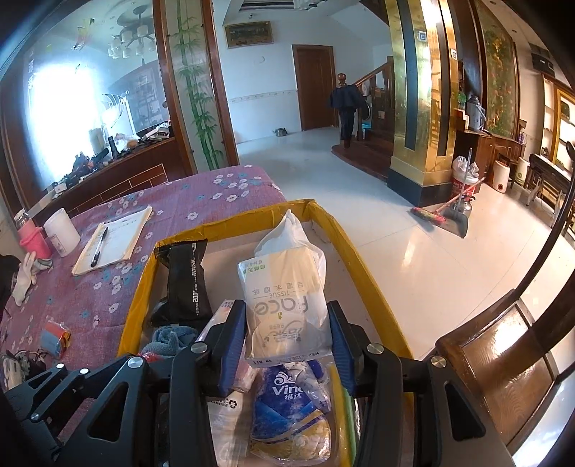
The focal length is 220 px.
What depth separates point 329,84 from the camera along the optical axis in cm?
371.1

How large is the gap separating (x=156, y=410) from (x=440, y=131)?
2.02m

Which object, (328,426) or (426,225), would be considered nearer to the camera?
(328,426)

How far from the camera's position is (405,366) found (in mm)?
67

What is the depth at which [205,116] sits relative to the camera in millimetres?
1011

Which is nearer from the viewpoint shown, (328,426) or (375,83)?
(328,426)

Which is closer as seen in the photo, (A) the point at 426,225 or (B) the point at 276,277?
(B) the point at 276,277

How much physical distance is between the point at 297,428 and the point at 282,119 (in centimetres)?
469.1

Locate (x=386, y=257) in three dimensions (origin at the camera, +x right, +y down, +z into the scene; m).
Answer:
(0.646, 0.061, 1.276)

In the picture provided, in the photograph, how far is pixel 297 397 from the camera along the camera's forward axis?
117mm

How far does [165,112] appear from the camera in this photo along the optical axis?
89.2 centimetres

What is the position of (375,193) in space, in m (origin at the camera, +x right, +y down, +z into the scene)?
(0.865, -0.512, 1.903)

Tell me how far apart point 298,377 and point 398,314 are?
1.05m

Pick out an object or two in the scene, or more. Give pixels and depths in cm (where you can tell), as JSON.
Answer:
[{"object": "box", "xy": [359, 258], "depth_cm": 18.5}, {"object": "blue Vinda pack", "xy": [291, 398], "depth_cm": 11.7}, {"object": "white facial tissue pack", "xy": [287, 295], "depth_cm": 11.4}, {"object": "wooden chair", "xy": [502, 359]}]

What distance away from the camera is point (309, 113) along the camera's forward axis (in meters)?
4.01

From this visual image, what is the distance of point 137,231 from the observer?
0.37 m

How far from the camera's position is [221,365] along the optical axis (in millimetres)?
72

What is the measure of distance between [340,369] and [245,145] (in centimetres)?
416.3
